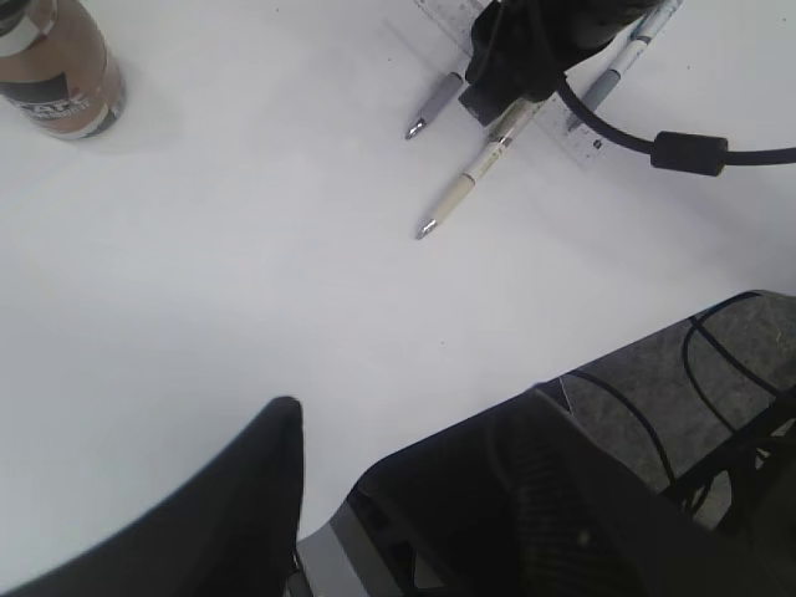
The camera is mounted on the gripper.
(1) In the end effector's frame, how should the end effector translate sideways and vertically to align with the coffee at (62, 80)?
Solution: left by 16.1 cm and up by 5.6 cm
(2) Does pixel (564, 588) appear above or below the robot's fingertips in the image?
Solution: below
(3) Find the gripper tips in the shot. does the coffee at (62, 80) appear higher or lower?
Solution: higher
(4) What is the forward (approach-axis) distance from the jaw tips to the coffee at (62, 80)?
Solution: 20.2 cm
